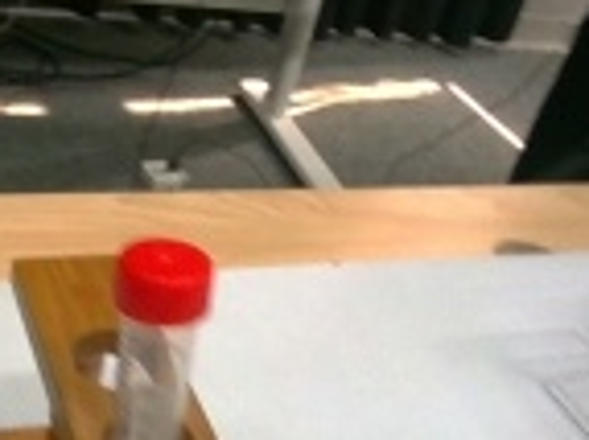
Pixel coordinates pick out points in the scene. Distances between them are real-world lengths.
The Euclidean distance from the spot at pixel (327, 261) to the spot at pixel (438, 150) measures 166.4 centimeters.
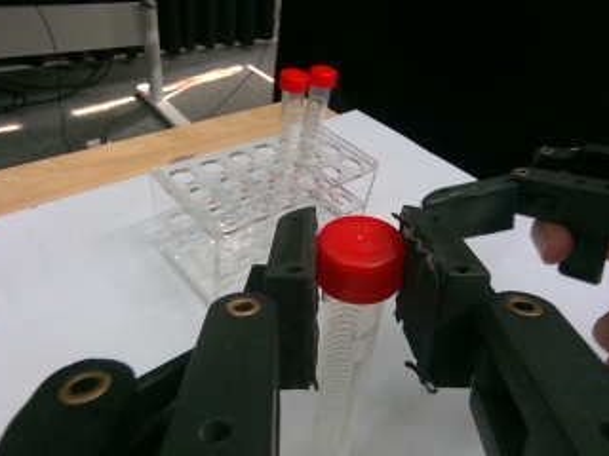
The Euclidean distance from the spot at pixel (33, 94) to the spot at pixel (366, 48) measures 134.2 centimeters.
